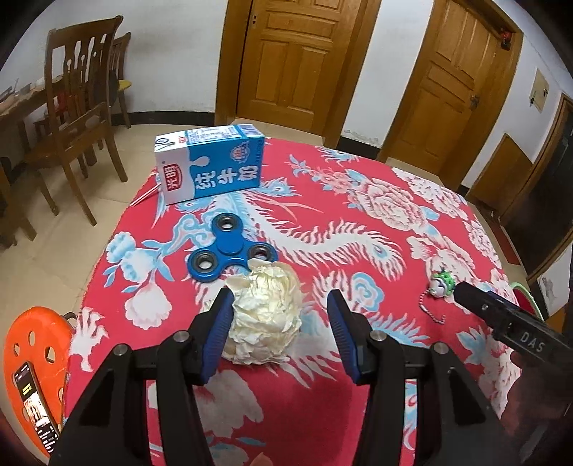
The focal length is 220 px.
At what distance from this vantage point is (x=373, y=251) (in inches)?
8.32

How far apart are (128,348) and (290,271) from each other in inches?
4.02

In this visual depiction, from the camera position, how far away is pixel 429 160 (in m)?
1.758

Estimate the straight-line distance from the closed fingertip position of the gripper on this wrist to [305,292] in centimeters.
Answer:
4.3

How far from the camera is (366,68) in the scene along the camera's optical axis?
1092mm

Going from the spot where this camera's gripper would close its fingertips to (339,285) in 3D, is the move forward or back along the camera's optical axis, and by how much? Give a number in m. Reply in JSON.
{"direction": "forward", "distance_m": 0.048}

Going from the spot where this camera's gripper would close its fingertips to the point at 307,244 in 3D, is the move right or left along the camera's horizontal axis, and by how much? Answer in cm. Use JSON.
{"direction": "right", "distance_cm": 2.2}

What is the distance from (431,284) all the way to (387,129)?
1.655 metres

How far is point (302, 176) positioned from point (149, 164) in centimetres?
132.2

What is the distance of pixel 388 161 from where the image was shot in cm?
170.9

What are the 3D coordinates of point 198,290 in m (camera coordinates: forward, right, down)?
(0.154, -0.064, 0.040)

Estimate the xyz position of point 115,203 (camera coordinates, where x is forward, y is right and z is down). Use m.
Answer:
(0.932, -0.916, -0.183)

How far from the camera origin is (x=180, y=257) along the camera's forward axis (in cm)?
16.9

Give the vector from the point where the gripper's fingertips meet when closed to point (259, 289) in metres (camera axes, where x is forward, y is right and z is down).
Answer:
(-0.007, -0.014, -0.005)

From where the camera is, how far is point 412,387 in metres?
0.123

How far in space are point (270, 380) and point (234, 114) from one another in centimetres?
199.4

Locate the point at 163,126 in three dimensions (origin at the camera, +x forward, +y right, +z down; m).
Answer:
(1.530, -1.044, -0.959)

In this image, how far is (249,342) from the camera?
109 mm

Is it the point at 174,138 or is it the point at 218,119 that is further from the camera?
the point at 218,119

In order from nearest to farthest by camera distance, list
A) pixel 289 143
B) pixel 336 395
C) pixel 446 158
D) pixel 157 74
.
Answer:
pixel 336 395 → pixel 289 143 → pixel 157 74 → pixel 446 158

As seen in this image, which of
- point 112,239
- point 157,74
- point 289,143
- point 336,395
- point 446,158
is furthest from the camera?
point 446,158

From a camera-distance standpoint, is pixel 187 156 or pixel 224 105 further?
pixel 224 105

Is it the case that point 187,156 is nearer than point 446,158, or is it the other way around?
point 187,156

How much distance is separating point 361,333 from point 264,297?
0.059m

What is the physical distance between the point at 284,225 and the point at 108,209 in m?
1.172

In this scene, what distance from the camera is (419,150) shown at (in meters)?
1.695

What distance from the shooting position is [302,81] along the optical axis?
141.8 centimetres
